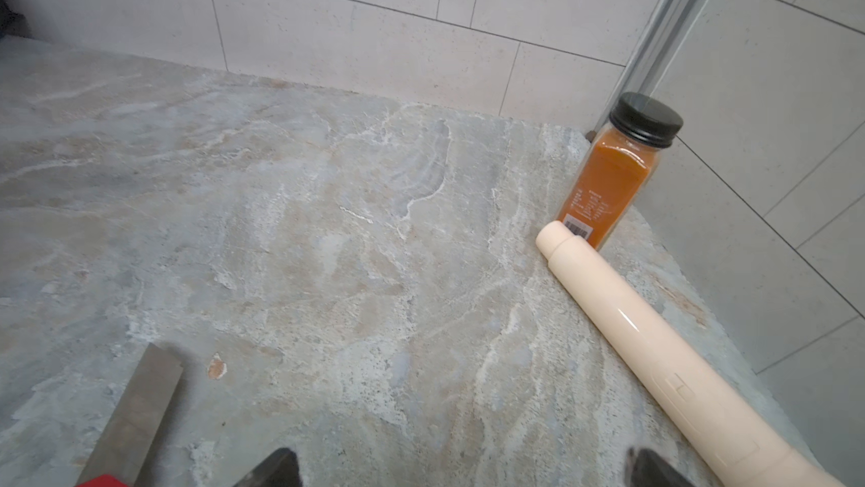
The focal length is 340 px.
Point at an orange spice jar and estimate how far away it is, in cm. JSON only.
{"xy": [620, 177], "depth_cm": 22.9}
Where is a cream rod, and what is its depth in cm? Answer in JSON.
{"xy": [674, 363], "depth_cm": 19.1}
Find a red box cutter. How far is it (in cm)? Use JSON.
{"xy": [107, 473], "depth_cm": 12.7}
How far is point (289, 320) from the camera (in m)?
0.190
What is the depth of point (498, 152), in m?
0.362
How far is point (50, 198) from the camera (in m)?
0.206
